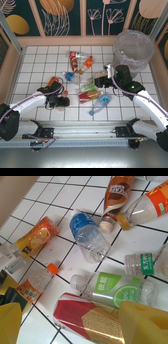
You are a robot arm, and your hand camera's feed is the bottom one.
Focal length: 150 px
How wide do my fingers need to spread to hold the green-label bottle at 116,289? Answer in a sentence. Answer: The estimated width of the green-label bottle at 116,289 is 5.5 cm.
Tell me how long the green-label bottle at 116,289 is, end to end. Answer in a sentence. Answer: The actual length of the green-label bottle at 116,289 is close to 16.0 cm.
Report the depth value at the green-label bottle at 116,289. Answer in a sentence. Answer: From where the picture was taken, the green-label bottle at 116,289 is about 25.6 cm away.
